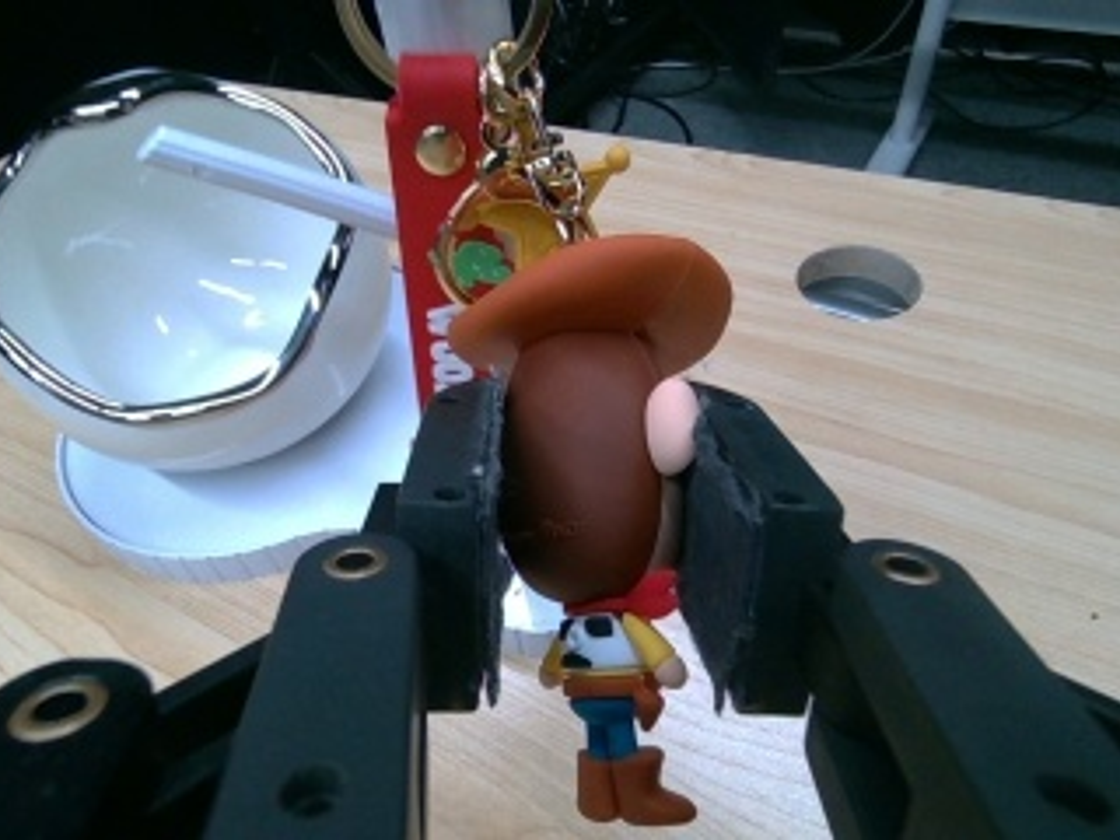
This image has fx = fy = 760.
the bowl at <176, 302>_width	131 millimeters.
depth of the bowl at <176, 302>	299 millimeters.
